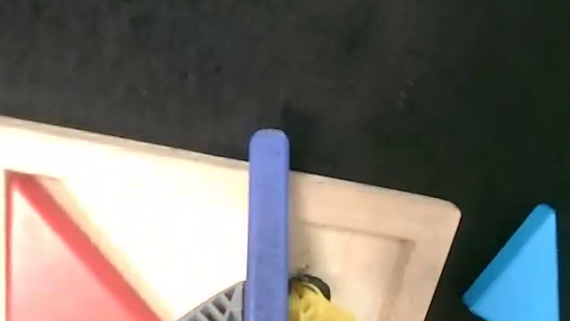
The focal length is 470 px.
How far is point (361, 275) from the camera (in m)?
0.122
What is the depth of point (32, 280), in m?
0.116
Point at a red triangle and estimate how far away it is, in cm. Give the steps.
Pixel: (53, 313)
Edges: (6, 306), (149, 306)
Span in pixels = 149 − 6 = 143 px
True span ≈ 3.5 cm
Depth = focal length × true span / span in pixels = 470 × 3.5 / 143 = 11.5 cm
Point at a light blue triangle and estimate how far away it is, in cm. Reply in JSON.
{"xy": [524, 282], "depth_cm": 12.3}
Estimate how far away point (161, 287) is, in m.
0.120
